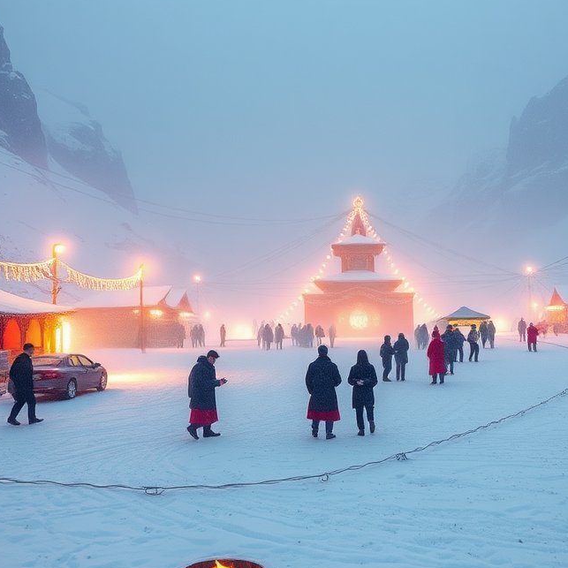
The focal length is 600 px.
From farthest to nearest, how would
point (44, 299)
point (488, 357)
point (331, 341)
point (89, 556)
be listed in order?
point (44, 299), point (331, 341), point (488, 357), point (89, 556)

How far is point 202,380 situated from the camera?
35.5 feet

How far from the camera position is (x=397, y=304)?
158 ft

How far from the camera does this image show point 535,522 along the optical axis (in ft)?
19.8

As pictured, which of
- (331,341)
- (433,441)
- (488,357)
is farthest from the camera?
(331,341)

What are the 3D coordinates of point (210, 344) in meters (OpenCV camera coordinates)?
(-6.86, 5.63, 57.47)

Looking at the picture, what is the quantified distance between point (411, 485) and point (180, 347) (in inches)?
1626

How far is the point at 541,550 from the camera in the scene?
5.33 metres

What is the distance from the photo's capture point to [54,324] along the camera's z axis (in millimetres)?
29847

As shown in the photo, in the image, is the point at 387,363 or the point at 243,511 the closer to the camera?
the point at 243,511

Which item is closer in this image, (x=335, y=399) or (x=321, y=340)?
(x=335, y=399)

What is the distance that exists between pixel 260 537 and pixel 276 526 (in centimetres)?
35

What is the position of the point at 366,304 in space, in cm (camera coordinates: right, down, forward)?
(662, 163, 4851)

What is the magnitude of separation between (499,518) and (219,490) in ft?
10.7

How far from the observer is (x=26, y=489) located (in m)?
7.82

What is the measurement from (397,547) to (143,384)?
52.2 ft

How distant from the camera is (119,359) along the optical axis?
3313 centimetres

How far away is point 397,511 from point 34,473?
16.9 feet

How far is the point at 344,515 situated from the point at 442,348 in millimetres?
12226

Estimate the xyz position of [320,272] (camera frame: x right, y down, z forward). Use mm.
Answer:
(3110, -980, 51464)

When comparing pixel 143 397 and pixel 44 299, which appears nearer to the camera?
pixel 143 397

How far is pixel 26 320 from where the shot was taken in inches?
1012

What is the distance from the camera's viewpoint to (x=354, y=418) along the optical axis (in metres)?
13.0
